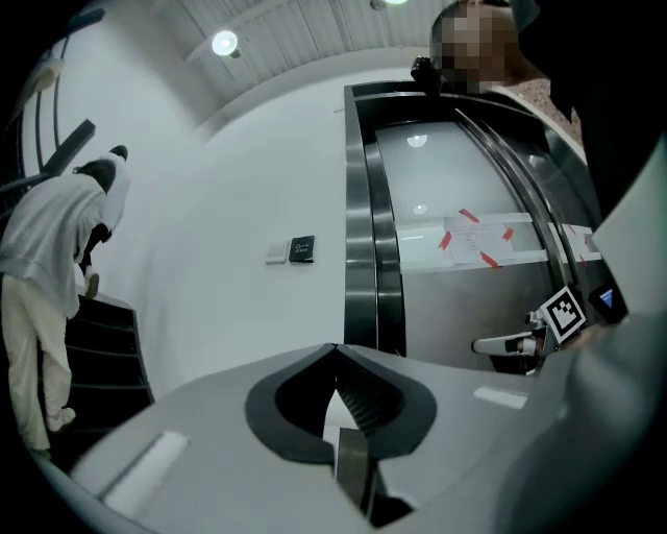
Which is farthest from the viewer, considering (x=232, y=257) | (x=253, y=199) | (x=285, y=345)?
(x=253, y=199)

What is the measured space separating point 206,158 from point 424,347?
9.894 ft

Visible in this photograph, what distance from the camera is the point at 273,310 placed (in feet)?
1.776

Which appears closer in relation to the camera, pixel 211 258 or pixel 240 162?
pixel 211 258

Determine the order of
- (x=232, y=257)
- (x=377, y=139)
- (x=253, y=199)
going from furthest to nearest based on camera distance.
(x=377, y=139) → (x=253, y=199) → (x=232, y=257)

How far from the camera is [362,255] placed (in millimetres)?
476

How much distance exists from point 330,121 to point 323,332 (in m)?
1.481

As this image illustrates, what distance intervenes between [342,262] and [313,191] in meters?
0.401

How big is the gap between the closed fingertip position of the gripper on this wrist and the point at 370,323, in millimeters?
291

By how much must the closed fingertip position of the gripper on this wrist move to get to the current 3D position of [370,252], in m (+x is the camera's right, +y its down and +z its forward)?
(0.103, -0.092, 0.361)

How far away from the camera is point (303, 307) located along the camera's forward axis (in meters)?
0.518

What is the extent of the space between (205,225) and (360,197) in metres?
1.012

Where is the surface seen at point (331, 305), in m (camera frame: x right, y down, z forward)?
(-0.007, 0.128, 0.497)

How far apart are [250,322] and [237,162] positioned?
4.605 feet

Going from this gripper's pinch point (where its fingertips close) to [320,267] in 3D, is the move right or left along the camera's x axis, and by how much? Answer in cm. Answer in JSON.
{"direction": "left", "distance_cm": 5.6}

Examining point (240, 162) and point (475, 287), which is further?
point (240, 162)

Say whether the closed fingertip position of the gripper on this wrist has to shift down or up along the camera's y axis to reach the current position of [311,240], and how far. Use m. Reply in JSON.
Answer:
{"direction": "up", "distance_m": 0.150}

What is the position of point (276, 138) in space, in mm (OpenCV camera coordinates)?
(-507, -1128, 1123)

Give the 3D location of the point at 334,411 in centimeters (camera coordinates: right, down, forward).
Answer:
(0.0, 43.9, 37.1)

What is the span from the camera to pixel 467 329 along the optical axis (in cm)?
50.3

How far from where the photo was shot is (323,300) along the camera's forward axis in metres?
0.508

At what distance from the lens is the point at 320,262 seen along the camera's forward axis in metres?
0.559

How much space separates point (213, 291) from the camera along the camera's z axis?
0.652 m

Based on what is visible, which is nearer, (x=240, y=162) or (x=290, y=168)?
(x=290, y=168)

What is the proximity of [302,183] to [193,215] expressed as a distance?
102.1 cm

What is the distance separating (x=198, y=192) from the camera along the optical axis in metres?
1.150

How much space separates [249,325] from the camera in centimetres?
54.3
